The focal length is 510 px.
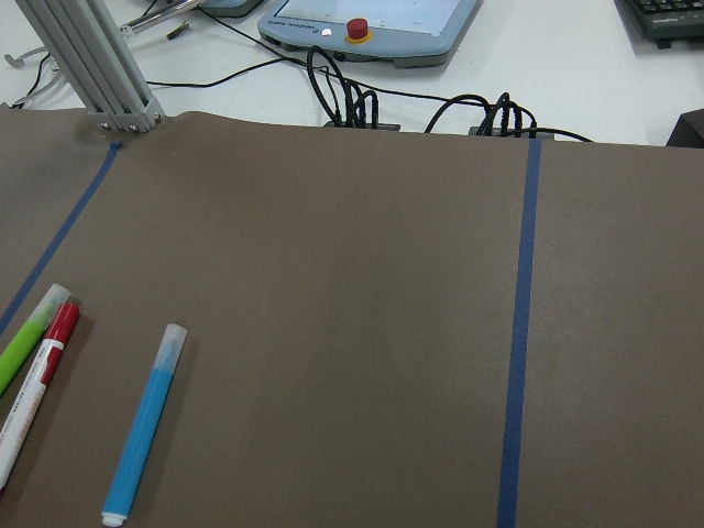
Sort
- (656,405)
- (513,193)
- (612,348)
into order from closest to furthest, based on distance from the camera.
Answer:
(656,405) → (612,348) → (513,193)

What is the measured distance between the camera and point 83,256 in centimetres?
44.2

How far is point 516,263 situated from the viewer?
382 mm

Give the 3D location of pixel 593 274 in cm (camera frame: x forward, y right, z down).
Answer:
(36.8, 17.5, 0.9)

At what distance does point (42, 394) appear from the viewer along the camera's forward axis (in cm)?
36.7

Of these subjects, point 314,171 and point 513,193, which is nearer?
point 513,193

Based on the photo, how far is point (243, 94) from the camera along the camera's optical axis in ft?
2.359

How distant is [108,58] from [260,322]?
0.916 feet

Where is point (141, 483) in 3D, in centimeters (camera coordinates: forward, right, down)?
(32.5, -13.5, 14.2)

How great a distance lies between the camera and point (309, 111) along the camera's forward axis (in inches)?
26.61

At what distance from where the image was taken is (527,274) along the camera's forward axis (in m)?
0.375

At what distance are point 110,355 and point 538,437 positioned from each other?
1.006 ft

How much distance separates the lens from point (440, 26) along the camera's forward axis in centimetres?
68.9

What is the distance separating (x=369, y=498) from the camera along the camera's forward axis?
30.3cm

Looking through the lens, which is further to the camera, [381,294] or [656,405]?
[381,294]

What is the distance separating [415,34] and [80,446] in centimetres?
61.4

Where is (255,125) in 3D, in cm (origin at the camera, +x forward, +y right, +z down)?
(51.0, -9.7, -13.7)

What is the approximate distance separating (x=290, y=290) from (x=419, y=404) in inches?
5.17

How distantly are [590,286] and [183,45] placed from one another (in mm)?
726

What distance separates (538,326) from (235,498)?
0.228 metres

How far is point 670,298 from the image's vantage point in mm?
350

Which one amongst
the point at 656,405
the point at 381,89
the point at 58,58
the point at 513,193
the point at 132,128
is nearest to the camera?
the point at 656,405
